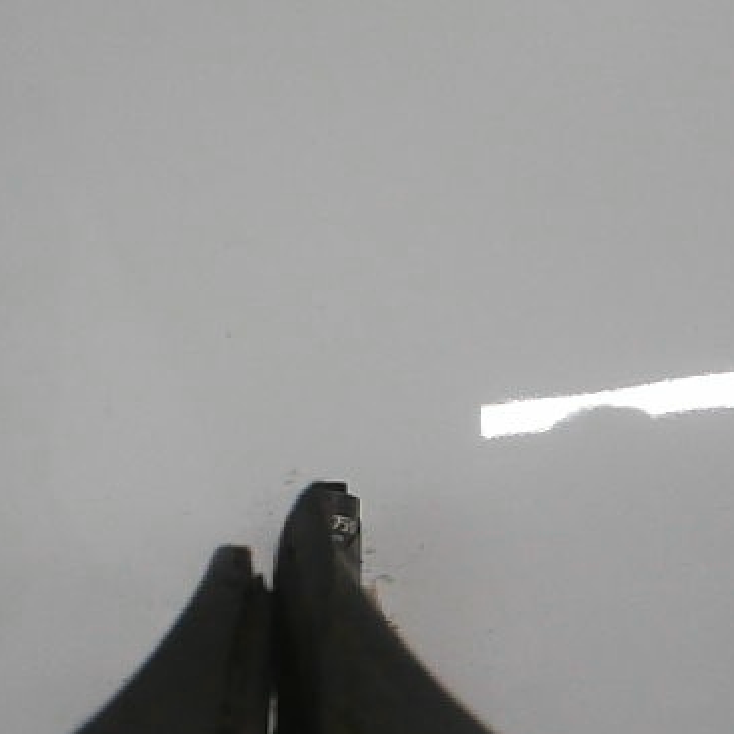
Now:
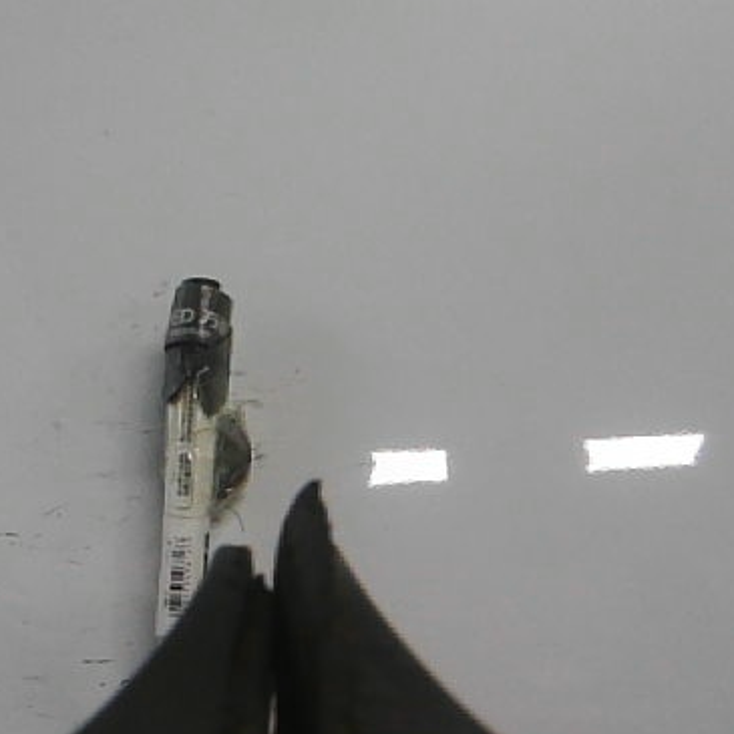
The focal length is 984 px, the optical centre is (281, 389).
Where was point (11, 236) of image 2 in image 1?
[153, 438]
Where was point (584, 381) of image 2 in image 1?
[698, 542]
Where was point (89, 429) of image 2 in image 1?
hidden
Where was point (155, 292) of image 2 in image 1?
[286, 481]
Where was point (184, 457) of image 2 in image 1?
hidden
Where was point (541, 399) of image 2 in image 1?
[658, 562]
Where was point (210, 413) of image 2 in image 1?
hidden
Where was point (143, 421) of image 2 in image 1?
hidden
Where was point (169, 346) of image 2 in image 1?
hidden
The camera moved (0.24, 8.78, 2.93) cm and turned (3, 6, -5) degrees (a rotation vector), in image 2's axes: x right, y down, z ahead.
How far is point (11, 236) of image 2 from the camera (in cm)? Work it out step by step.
Same point in image 1: (153, 438)
Lens distortion: small
Without the rotation = (153, 438) rotated by (-3, -6, 5) degrees = (40, 475)
Shift in y = 475 - 236 = 239 px
Pixels from centre = 475 - 389 = 86 px
Depth = (focal length * move down - pixels from centre * move ahead) / shift = (984 * 8.78 - 86 * 2.93) / 239 = (8639.52 - 251.98) / 239 = 8387.54 / 239 = 35.1 cm
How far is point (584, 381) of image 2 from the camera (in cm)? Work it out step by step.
Same point in image 1: (698, 542)
Lens distortion: small
Without the rotation = (698, 542) rotated by (-3, -6, 5) degrees = (568, 619)
Shift in y = 619 - 381 = 238 px
Pixels from centre = 619 - 389 = 230 px
Depth = (focal length * move down - pixels from centre * move ahead) / shift = (984 * 8.78 - 230 * 2.93) / 238 = (8639.52 - 673.9) / 238 = 7965.62 / 238 = 33.5 cm
